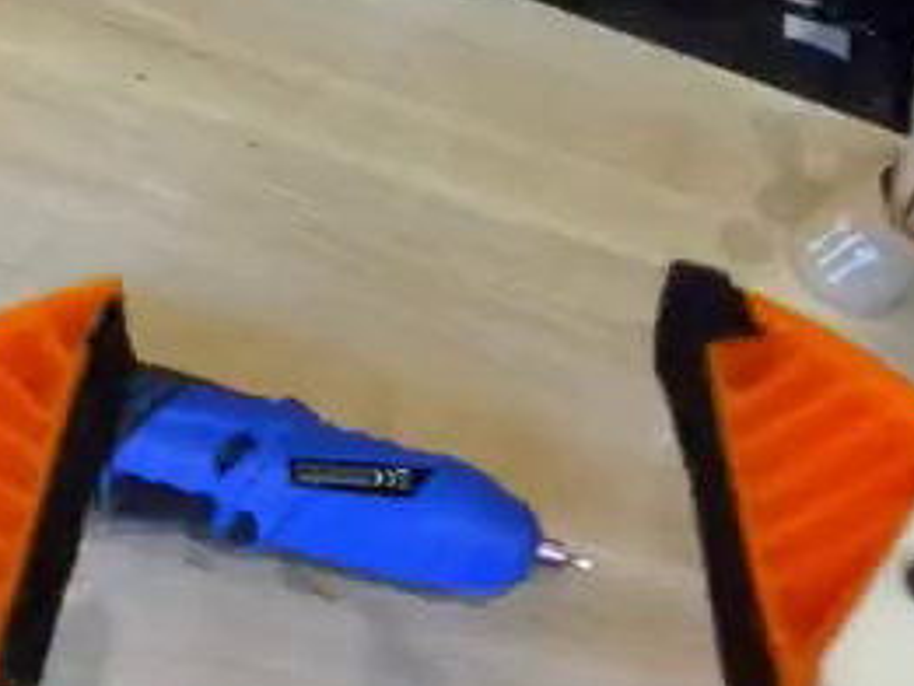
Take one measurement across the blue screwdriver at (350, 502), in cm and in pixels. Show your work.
Real size ≈ 4.6 cm
Opposite edges: (334, 568), (367, 436)
Apparent size = √((367 - 334)² + (568 - 436)²) = 136 px
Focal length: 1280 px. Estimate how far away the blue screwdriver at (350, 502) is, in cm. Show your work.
Distance from the camera = focal length · real size / apparent size = 1280 · 4.6 / 136 = 43.3 cm
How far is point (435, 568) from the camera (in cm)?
44.1
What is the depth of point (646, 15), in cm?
192.8
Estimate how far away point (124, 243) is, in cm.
50.0
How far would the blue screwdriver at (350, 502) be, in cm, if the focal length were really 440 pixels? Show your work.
Distance from the camera = focal length · real size / apparent size = 440 · 4.6 / 136 = 14.9 cm
